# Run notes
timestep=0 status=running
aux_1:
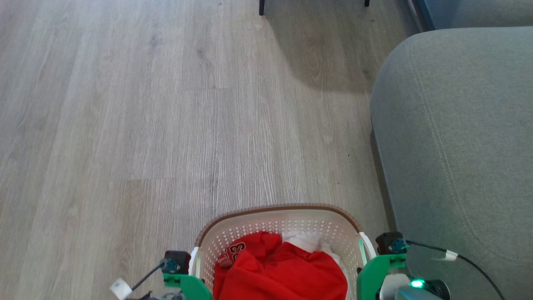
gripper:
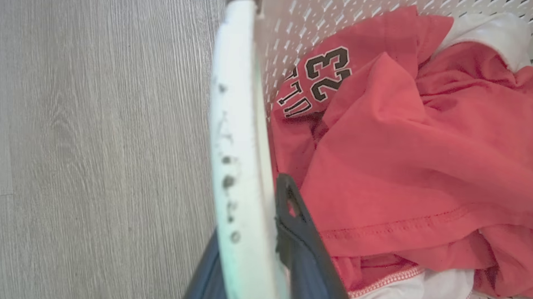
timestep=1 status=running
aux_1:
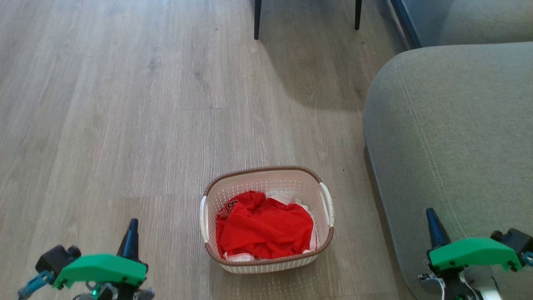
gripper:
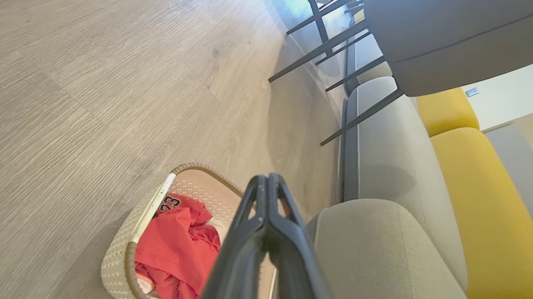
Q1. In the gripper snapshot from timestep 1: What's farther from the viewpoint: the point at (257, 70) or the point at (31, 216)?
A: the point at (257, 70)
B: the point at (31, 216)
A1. A

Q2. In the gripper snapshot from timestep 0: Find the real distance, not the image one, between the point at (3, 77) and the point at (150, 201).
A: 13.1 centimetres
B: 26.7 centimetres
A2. B

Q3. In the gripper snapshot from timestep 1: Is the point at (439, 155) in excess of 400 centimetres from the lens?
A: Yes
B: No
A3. B

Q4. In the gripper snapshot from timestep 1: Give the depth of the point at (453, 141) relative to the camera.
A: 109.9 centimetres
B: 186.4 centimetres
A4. B

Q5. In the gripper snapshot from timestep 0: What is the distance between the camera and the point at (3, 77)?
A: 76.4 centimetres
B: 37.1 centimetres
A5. B

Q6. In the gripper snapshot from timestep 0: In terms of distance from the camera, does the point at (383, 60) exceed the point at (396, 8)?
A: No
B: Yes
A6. A

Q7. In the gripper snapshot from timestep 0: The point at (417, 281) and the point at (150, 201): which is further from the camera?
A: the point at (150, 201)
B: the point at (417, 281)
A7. A

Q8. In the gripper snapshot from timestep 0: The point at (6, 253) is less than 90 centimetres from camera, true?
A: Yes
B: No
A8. A

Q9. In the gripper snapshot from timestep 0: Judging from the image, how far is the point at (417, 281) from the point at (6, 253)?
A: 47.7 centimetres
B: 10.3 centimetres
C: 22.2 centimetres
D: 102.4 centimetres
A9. A

